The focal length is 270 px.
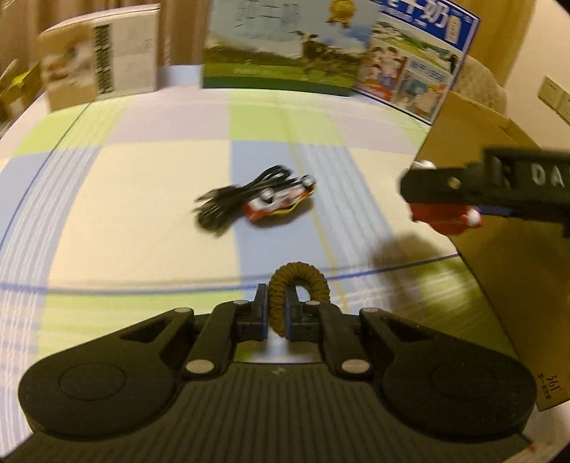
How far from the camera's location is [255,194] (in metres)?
0.192

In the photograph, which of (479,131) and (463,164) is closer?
(479,131)

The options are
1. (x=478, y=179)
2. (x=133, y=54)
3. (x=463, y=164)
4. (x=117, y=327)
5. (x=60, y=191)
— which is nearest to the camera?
(x=478, y=179)

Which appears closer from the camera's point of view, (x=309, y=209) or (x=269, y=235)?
(x=269, y=235)

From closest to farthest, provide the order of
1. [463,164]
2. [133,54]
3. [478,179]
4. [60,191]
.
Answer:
1. [478,179]
2. [60,191]
3. [463,164]
4. [133,54]

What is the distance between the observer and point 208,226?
0.633 feet

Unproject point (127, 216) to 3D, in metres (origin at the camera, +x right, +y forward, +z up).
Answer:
(-0.119, 0.185, 0.008)

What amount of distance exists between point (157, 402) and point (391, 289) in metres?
0.188

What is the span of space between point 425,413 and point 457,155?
0.254 meters

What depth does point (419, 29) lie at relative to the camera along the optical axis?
338mm

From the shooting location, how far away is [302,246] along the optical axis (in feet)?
0.664

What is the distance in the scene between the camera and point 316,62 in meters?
0.371

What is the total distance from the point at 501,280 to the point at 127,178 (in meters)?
0.365

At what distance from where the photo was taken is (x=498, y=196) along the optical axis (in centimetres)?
8.2

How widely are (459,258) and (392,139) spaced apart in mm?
218

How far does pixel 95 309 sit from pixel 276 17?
1.322 feet

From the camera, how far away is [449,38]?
323mm

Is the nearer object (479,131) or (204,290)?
(204,290)

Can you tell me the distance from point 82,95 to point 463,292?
1.726 ft

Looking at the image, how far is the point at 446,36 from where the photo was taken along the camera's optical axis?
1.060 feet

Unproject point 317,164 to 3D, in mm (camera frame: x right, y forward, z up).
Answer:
(42, 277, 67)

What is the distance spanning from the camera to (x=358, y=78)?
0.455 metres

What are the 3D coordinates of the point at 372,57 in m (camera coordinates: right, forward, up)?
(0.181, 0.415, 0.326)
